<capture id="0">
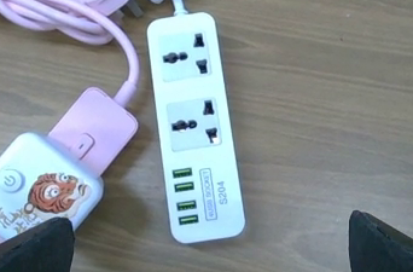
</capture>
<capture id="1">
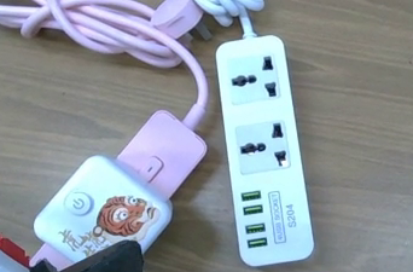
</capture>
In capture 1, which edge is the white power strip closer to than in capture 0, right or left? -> right
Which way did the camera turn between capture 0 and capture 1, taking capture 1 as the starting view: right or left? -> right
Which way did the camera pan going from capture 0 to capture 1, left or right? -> left
